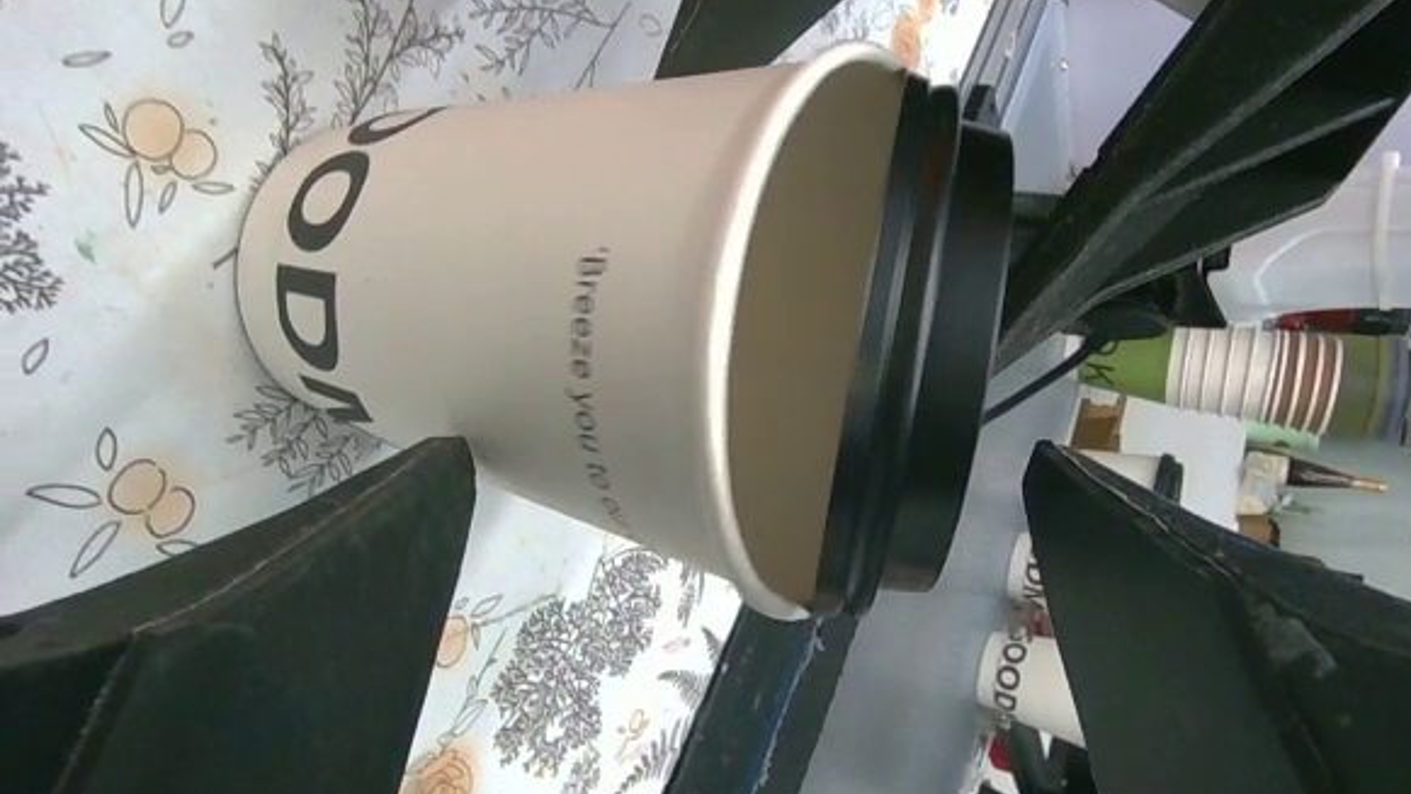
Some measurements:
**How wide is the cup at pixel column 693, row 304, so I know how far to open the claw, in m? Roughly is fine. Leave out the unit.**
0.07

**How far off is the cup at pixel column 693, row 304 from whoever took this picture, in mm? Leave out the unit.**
110

